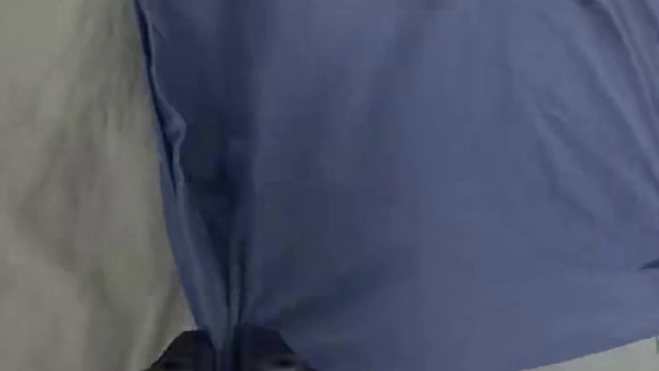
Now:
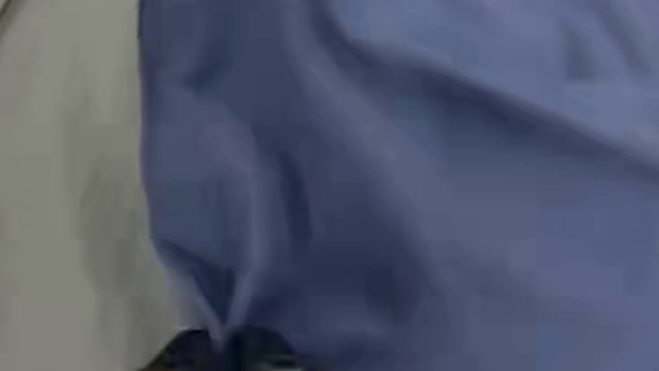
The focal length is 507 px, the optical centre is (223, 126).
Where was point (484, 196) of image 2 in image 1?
[368, 10]
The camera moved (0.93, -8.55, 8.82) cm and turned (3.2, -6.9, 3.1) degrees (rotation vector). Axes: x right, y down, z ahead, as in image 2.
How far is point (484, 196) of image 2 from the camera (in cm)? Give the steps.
Match in image 1: (368, 10)
Lens distortion: too large to triangulate
Estimated depth ≈ 18.7 cm
